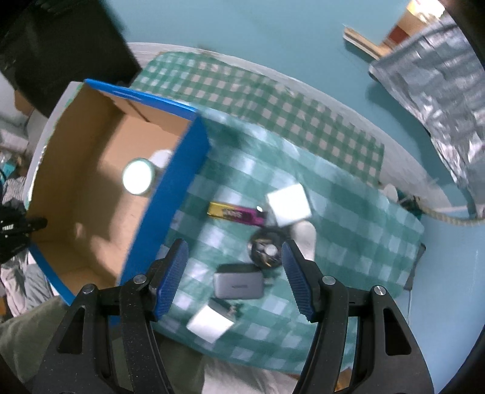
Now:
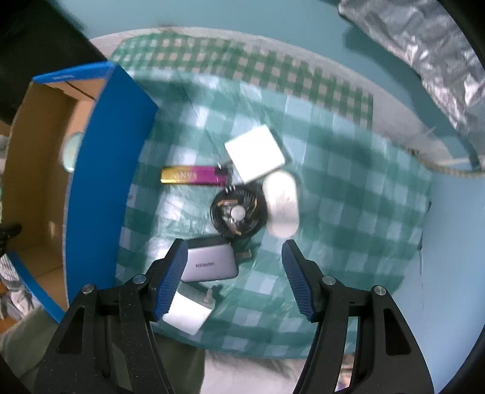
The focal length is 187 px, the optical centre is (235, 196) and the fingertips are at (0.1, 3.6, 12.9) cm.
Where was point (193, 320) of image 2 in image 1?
[215, 330]
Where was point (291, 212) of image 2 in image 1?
[309, 252]
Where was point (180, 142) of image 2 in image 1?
[227, 183]
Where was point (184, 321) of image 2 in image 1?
[206, 330]
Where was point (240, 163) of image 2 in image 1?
[278, 211]
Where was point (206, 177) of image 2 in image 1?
[248, 217]
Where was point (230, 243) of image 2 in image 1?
[261, 272]
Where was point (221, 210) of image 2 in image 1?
[257, 245]
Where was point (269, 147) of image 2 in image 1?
[300, 201]
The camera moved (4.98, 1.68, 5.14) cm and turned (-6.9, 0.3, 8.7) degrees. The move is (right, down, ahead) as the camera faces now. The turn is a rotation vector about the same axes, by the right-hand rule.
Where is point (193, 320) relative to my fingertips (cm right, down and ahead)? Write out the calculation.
In image 1: (215, 330)
Lens distortion: too large to triangulate
Depth ≈ 19.1 cm
Right of the camera ≈ -5.2 cm
Down from the camera ≈ 15.5 cm
Offset = (right, down, depth) - fingertips = (-5.2, 15.5, 19.1) - (0.1, 3.6, 12.9) = (-5.3, 11.9, 6.2) cm
Between the fingers? no
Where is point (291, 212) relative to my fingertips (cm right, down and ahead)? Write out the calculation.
In image 1: (309, 252)
Lens distortion: too large to triangulate
Depth ≈ 18.9 cm
Right of the camera ≈ 5.9 cm
Down from the camera ≈ 1.7 cm
Offset = (right, down, depth) - fingertips = (5.9, 1.7, 18.9) - (0.1, 3.6, 12.9) = (5.8, -1.9, 6.0) cm
Between the fingers? no
